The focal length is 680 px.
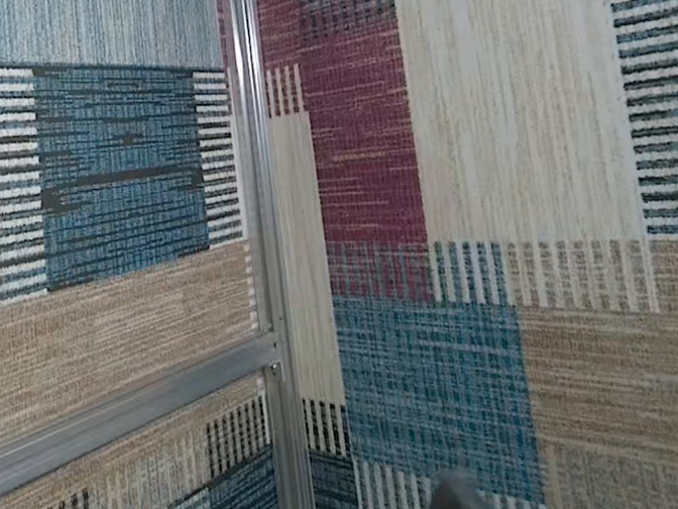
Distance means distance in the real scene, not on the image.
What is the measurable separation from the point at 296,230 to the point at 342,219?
0.070 meters

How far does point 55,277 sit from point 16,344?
2.85 inches

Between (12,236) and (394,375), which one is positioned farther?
(394,375)

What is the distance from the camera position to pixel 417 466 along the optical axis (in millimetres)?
900

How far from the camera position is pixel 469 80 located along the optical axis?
77.2cm

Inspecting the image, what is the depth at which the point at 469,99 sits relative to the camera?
776 millimetres

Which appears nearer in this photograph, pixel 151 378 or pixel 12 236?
pixel 12 236

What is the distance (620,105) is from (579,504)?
368 millimetres

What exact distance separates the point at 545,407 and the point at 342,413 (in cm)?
23.9

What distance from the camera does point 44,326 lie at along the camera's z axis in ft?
2.089

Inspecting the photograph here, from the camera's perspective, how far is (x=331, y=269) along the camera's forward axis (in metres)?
0.905

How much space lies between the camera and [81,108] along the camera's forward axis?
659 millimetres

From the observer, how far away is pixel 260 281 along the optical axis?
0.933m

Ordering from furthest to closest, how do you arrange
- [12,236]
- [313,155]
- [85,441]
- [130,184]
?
[313,155] → [130,184] → [85,441] → [12,236]

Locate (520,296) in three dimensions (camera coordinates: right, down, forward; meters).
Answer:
(0.170, 0.031, 0.799)

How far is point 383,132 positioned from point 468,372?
259mm

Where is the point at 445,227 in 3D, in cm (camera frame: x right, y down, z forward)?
(10.6, -3.4, 82.1)

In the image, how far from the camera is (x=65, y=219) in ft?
2.129

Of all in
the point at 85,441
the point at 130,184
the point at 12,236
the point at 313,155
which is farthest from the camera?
the point at 313,155

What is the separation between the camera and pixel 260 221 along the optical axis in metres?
0.920

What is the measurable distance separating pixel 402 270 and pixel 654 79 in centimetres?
30.7

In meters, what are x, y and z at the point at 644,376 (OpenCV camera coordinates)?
(0.260, 0.092, 0.763)
